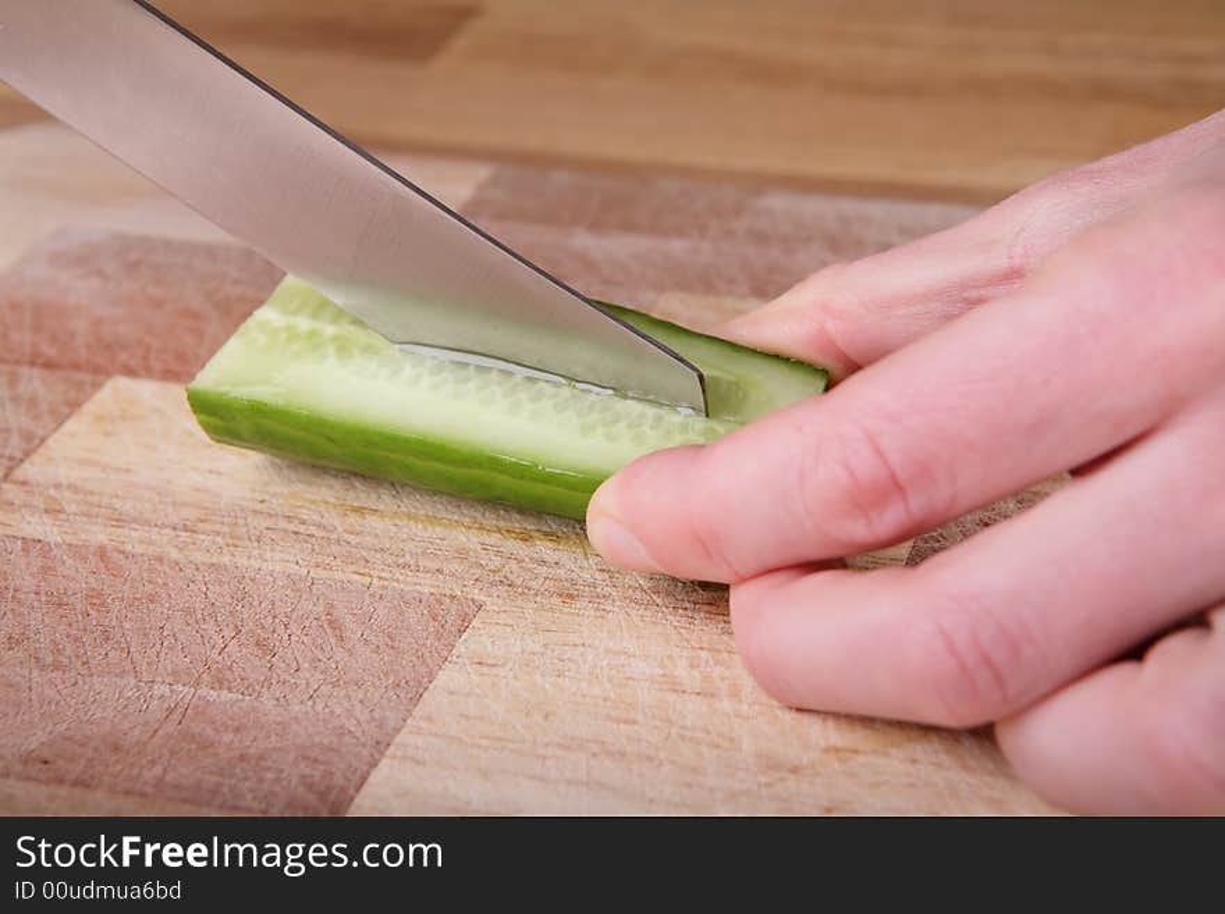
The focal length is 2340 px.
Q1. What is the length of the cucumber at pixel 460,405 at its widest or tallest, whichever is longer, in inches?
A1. Roughly 3.3 inches.

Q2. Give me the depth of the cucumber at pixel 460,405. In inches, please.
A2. Its depth is about 12.3 inches.

